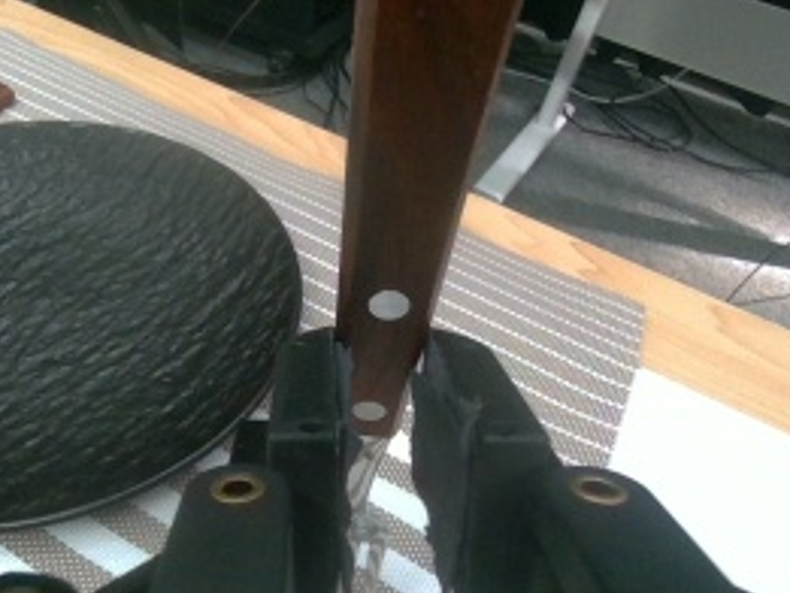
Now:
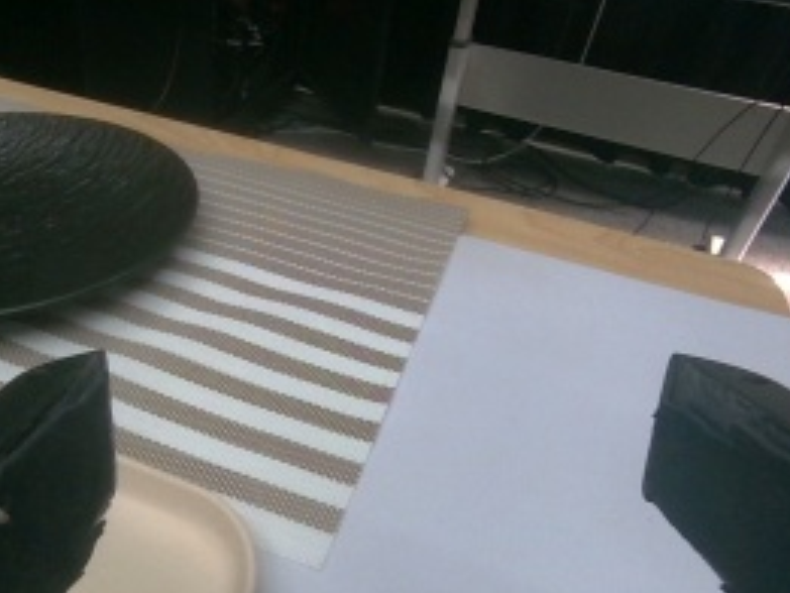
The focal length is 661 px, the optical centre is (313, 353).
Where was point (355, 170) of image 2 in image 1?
[497, 214]
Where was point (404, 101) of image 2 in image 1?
[530, 14]
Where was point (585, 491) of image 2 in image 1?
out of view
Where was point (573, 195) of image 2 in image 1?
[708, 152]
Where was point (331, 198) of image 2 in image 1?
[469, 282]
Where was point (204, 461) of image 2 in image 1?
out of view
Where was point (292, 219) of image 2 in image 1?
hidden
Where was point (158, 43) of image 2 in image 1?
out of view
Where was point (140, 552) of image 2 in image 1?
out of view
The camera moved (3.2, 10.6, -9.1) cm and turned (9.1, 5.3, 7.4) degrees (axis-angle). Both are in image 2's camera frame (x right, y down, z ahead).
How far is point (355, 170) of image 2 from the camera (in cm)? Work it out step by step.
Match in image 1: (497, 214)
Lens distortion: small
Without the rotation = (497, 214) rotated by (-9.1, -5.3, -7.4) degrees = (417, 305)
Shift in y = 305 - 170 = 135 px
Pixels from centre = 305 - 353 = -48 px
Depth = (focal length × move down - pixels from centre × move ahead) / shift = (661 × 10.6 - (-48) × (-9.1)) / 135 = (7006.6 - 436.8) / 135 = 6569.8 / 135 = 48.7 cm
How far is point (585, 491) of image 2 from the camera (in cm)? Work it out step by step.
Match in image 1: out of view, so can't triangulate
Depth by eye ≈ 24.9 cm
